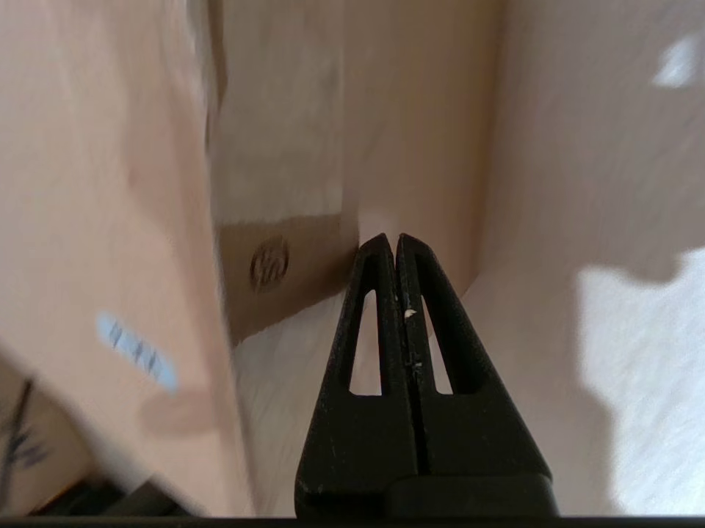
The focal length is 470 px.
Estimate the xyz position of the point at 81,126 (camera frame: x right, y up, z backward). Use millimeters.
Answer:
(-63, 32, -109)

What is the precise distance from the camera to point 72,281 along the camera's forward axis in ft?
0.470

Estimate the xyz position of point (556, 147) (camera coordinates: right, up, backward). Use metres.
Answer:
(0.085, 0.049, -0.196)

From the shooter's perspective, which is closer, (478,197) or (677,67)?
(677,67)

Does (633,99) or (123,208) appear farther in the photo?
(633,99)

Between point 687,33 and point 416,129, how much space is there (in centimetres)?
9.7

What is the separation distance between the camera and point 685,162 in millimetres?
172

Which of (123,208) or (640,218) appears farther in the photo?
(640,218)

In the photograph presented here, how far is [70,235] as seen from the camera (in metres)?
0.131

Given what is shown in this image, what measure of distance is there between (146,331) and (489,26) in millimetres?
163

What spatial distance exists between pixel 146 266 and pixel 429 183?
3.81 inches

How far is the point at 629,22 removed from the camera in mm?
162

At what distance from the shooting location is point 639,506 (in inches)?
10.15

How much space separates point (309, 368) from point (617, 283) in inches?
6.01

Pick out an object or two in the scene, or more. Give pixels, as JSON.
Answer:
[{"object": "side wall", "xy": [294, 177]}]

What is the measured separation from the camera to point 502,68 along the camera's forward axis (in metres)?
0.195

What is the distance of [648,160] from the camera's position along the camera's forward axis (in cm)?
17.8

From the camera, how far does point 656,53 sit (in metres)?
0.162
